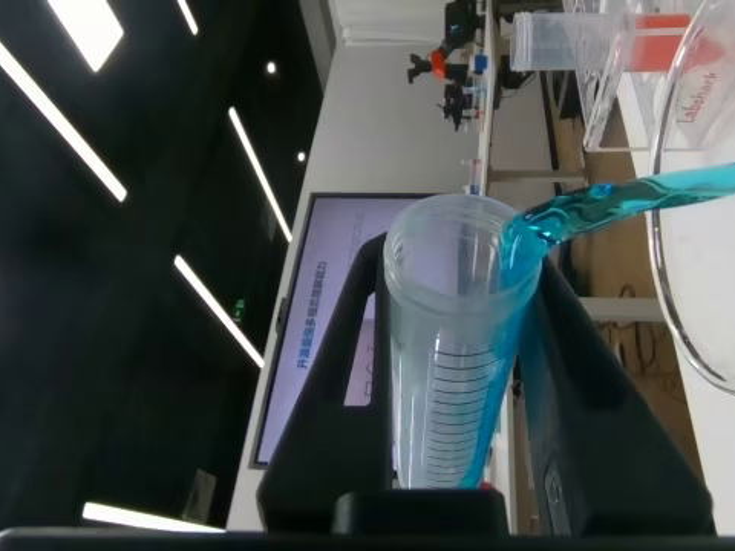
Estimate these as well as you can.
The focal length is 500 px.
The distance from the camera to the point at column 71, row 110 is 360.4 cm.
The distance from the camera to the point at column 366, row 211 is 352.8 cm.
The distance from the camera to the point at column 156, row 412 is 413.8 cm.
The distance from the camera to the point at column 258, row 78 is 530.7 cm.
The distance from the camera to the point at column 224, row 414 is 480.2 cm.
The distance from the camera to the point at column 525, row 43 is 26.5 cm.
